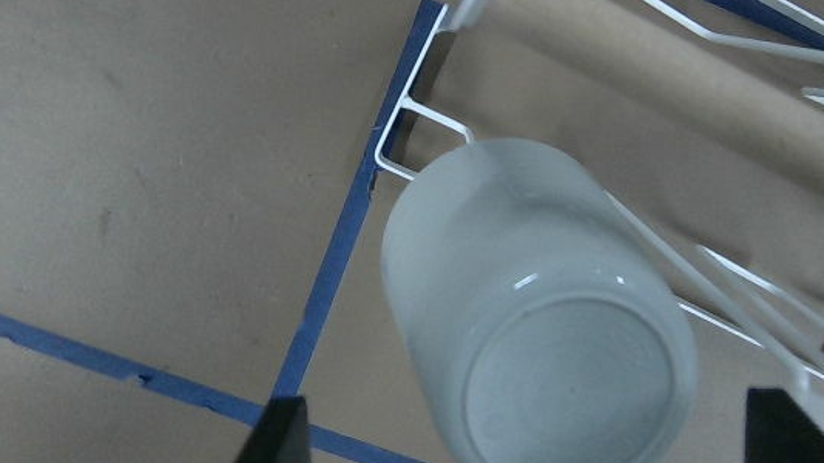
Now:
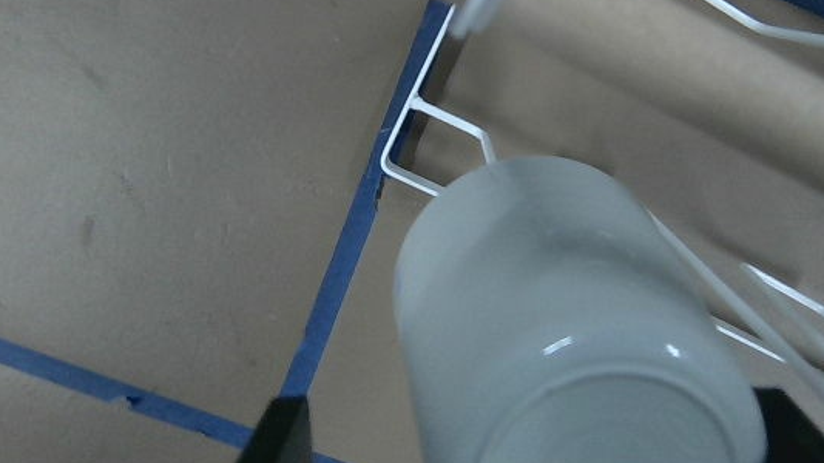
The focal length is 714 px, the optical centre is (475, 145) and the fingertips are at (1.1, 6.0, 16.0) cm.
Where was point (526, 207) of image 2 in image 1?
[500, 177]
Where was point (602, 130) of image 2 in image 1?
[572, 127]
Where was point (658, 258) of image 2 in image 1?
[610, 217]
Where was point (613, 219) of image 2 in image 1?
[572, 186]
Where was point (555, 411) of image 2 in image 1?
[528, 331]
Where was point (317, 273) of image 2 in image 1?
[315, 259]
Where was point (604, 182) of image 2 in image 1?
[564, 159]
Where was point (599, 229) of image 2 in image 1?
[561, 193]
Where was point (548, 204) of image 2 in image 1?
[518, 175]
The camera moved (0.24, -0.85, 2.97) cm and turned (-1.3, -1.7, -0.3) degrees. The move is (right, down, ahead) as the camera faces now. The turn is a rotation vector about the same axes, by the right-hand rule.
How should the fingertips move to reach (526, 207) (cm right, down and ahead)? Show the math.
In image 1: (500, 177)
Lens distortion: small
Without the rotation = (500, 177) rotated by (1.3, 1.7, 0.3) degrees = (521, 161)
Shift in y = 161 − 207 = -46 px
Pixels from centre = 161 − 145 = 16 px
Depth = (focal length × move down − pixels from centre × move ahead) / shift = (714 × (-0.85) − 16 × 2.97) / (-46) = (-606.9 − 47.52) / (-46) = -654.42 / (-46) = 14.2 cm
Right of the camera = (x − centre x) × depth / focal length = (526 − 475) × 14.2 / 714 = 1.0 cm
Down from the camera = (y − centre y) × depth / focal length = (207 − 145) × 14.2 / 714 = 1.2 cm
Offset = (right, down, depth) − fingertips = (1.0, 1.2, 14.2) − (1.1, 6.0, 16.0) = (-0.1, -4.8, -1.8) cm
Between the fingers? no
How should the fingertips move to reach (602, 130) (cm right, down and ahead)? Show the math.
In image 1: (572, 127)
Lens distortion: small
Without the rotation = (572, 127) rotated by (1.3, 1.7, 0.3) degrees = (594, 111)
Shift in y = 111 − 130 = -19 px
Pixels from centre = 111 − 145 = -34 px
Depth = (focal length × move down − pixels from centre × move ahead) / shift = (714 × (-0.85) − (-34) × 2.97) / (-19) = (-606.9 − (-100.98)) / (-19) = -505.92 / (-19) = 26.6 cm
Right of the camera = (x − centre x) × depth / focal length = (602 − 475) × 26.6 / 714 = 4.7 cm
Down from the camera = (y − centre y) × depth / focal length = (130 − 145) × 26.6 / 714 = -0.6 cm
Offset = (right, down, depth) − fingertips = (4.7, -0.6, 26.6) − (1.1, 6.0, 16.0) = (3.6, -6.6, 10.6) cm
Between the fingers? no
